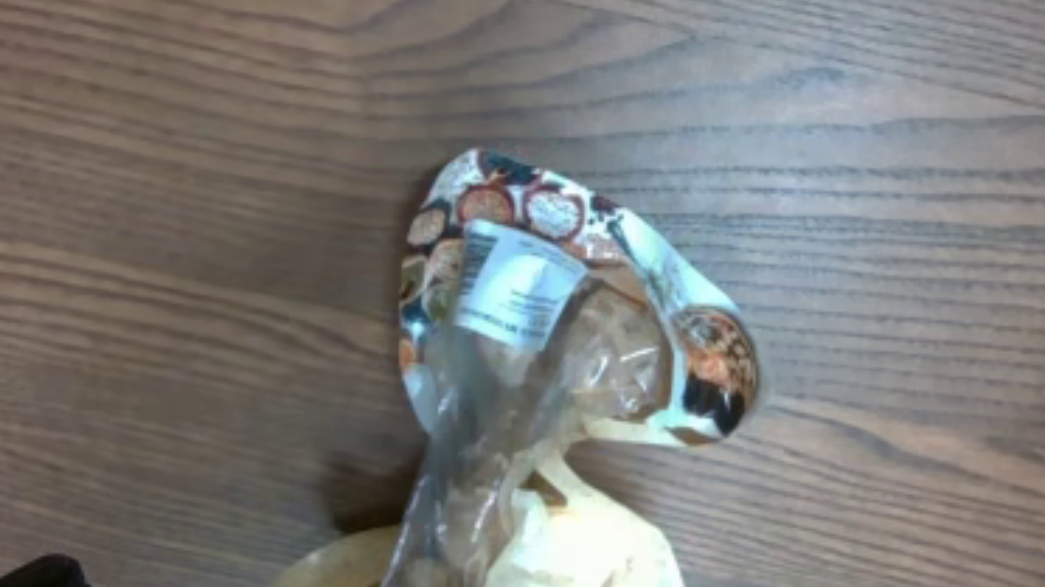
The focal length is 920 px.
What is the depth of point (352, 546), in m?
0.316
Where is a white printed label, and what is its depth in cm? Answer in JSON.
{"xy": [518, 282], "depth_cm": 29.0}
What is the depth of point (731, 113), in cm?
32.6
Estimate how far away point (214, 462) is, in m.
0.334
